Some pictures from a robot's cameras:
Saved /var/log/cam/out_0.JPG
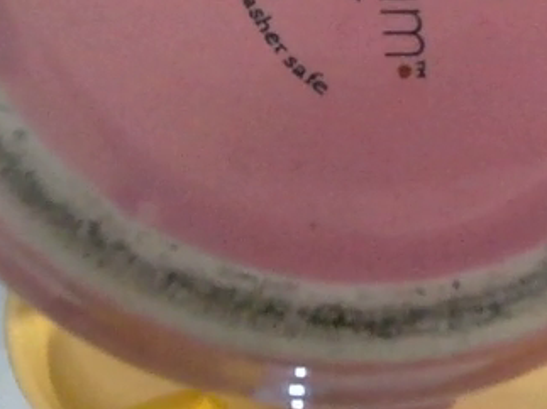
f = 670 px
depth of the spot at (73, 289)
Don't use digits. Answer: fifty-two millimetres
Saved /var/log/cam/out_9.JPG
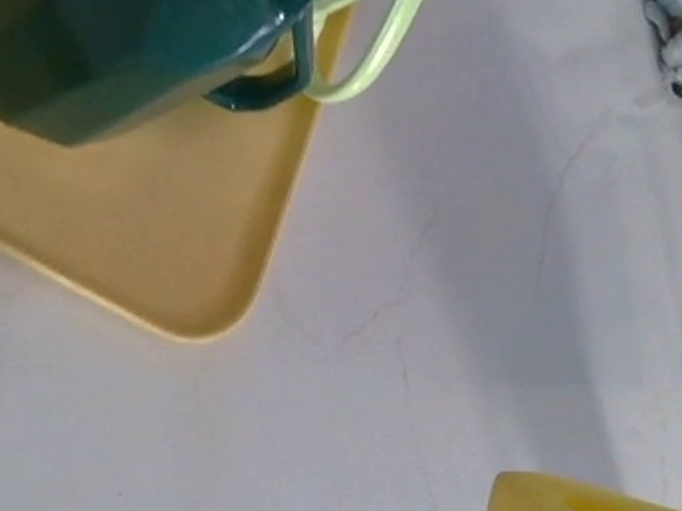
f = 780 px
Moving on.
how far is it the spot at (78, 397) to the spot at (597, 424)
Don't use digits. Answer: three hundred fifty-one millimetres
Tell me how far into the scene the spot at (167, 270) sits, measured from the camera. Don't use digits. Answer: two hundred eighty-three millimetres
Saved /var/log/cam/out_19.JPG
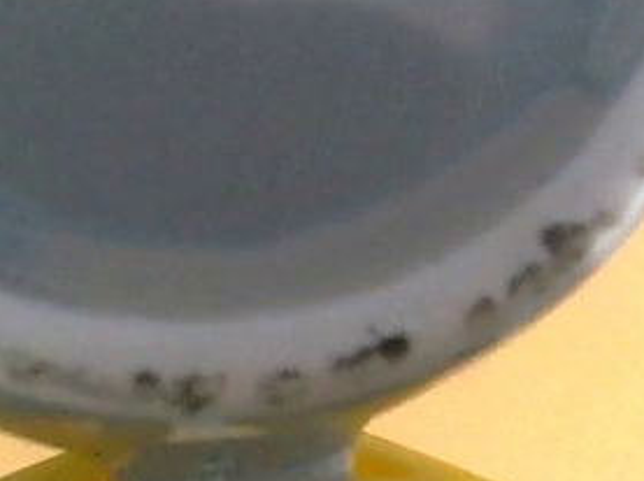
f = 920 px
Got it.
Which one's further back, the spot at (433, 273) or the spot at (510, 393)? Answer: the spot at (510, 393)
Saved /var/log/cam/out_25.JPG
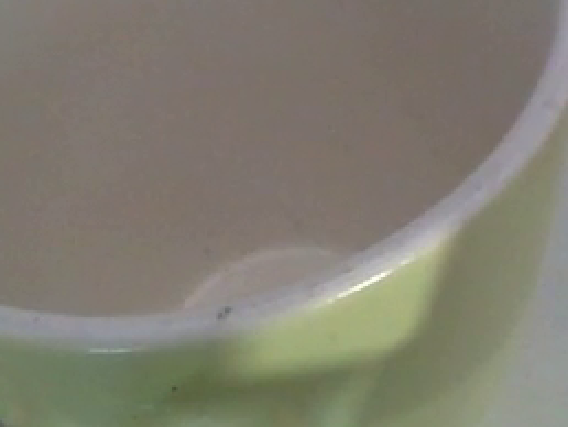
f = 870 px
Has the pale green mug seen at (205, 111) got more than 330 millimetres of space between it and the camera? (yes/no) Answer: no
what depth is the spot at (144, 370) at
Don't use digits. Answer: seventy millimetres
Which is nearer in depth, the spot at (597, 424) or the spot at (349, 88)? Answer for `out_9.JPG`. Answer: the spot at (349, 88)
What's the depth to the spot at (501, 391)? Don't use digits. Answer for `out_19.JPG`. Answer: one hundred fifty-three millimetres
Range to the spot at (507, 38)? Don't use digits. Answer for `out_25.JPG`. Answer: ninety-eight millimetres
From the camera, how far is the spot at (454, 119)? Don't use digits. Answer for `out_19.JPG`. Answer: fifty-three millimetres
